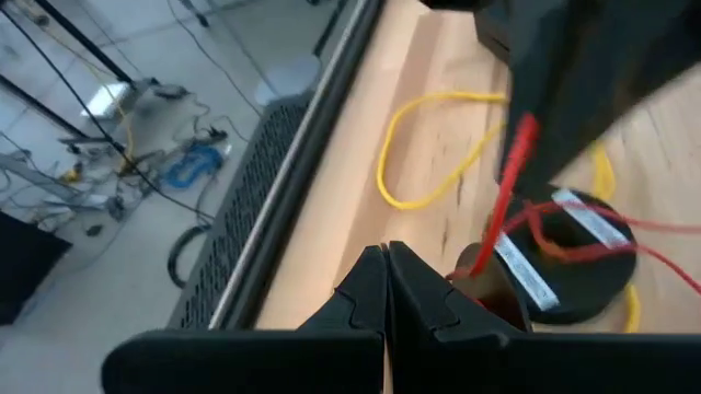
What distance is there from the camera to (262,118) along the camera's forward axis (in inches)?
29.28

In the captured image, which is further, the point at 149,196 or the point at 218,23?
the point at 218,23

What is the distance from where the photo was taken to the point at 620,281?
0.512 ft

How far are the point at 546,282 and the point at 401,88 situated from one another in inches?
9.14

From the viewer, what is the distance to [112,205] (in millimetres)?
1826

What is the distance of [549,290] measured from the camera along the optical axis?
0.537ft

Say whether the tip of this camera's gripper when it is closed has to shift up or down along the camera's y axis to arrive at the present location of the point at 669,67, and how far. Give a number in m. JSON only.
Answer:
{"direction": "up", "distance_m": 0.057}

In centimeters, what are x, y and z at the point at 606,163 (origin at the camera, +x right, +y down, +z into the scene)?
(16.0, -2.3, 22.2)

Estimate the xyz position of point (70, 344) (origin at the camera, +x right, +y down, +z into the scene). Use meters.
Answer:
(-1.150, 0.585, 1.425)

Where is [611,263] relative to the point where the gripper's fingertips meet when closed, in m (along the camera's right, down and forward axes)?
(0.109, 0.010, 0.052)

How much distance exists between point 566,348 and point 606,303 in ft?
0.501

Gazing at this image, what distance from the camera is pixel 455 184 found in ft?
0.842

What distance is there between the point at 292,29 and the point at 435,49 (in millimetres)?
2132

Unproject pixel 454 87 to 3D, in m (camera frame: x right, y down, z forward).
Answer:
(0.089, -0.101, 0.313)

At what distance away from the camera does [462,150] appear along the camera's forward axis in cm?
27.1

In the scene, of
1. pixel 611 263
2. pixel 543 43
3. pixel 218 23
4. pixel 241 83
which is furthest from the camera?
pixel 218 23

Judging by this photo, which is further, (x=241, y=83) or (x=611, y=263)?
(x=241, y=83)

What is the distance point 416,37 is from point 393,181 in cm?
18.8

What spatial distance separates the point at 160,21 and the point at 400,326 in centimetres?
416.4

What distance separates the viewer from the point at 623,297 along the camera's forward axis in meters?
0.179

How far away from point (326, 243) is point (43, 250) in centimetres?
213.1

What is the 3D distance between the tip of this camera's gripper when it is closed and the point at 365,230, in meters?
0.155

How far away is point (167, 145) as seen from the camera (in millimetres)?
1997

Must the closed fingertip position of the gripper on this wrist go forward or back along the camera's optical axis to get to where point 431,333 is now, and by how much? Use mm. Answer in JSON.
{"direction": "back", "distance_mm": 51}

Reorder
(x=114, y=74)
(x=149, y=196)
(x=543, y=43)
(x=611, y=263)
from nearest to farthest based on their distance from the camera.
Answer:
1. (x=543, y=43)
2. (x=611, y=263)
3. (x=149, y=196)
4. (x=114, y=74)

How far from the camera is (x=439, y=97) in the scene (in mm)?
311
